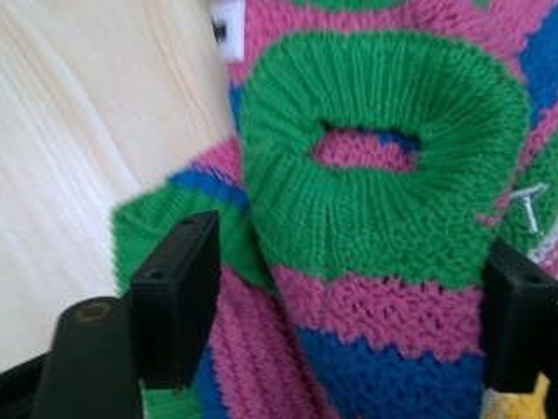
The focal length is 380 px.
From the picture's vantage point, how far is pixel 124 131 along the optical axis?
126 mm

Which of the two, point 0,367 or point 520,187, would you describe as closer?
point 520,187

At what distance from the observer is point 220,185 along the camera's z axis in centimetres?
10.7

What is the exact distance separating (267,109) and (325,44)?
0.89 inches

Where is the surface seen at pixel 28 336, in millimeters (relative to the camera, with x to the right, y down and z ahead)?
(-78, 39, 119)

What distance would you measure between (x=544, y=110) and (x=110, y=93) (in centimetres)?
12.9

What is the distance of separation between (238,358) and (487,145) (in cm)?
8.7

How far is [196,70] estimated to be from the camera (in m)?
0.128

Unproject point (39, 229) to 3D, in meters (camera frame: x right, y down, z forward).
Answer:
(-0.077, 0.006, 0.123)

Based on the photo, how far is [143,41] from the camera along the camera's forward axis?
131mm

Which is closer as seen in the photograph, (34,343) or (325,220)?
(325,220)

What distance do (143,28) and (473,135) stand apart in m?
0.116

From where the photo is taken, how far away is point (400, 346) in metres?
0.063

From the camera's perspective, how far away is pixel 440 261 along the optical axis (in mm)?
62

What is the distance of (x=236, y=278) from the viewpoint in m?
0.102

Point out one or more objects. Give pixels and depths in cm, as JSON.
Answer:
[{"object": "knit garment", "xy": [389, 217], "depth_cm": 6.6}]

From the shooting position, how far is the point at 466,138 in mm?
64

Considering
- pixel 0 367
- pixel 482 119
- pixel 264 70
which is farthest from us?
pixel 0 367
